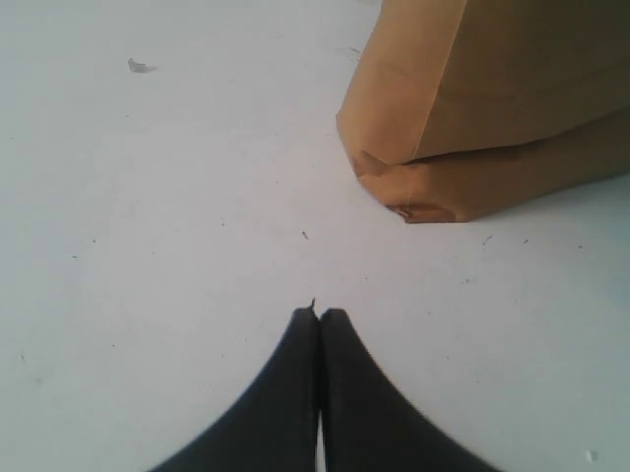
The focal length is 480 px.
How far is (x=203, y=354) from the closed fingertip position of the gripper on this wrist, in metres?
0.16

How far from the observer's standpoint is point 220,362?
0.842ft

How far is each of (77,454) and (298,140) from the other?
0.27 m

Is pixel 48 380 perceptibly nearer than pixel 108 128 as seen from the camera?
Yes

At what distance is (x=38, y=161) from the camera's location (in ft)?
1.22

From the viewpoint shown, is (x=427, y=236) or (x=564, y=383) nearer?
(x=564, y=383)

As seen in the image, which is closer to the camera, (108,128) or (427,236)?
(427,236)

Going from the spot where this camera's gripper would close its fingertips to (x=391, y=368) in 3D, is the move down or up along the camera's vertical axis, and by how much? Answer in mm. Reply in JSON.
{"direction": "down", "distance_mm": 50}

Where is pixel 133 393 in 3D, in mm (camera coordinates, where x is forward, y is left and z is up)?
(243, 89, -89)

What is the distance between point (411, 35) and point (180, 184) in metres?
0.20

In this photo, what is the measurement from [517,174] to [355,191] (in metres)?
0.11

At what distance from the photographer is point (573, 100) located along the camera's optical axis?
0.975 feet

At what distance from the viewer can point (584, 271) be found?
1.027 ft

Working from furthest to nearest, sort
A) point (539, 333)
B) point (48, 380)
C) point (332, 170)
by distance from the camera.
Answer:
1. point (332, 170)
2. point (539, 333)
3. point (48, 380)

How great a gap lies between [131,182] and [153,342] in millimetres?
142

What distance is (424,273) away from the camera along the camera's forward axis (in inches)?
12.08

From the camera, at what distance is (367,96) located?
31.8 centimetres

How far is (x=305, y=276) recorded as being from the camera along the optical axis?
0.30 m

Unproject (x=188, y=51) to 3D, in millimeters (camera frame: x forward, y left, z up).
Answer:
(512, 131, 171)

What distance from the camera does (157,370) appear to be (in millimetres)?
252

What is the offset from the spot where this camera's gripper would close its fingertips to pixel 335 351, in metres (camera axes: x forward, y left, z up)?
(-0.026, -0.003, 0.005)

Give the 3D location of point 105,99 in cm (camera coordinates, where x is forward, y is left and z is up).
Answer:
(43.7, 18.6, 10.2)

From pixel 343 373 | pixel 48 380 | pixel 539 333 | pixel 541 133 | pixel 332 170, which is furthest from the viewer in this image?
pixel 332 170

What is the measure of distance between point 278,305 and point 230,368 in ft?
0.15

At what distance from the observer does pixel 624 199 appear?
1.202ft

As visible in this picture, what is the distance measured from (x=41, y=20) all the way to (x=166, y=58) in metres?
0.17

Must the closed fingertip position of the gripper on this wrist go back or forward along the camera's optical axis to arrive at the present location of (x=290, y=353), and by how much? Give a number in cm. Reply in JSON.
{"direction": "back", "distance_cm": 2.7}
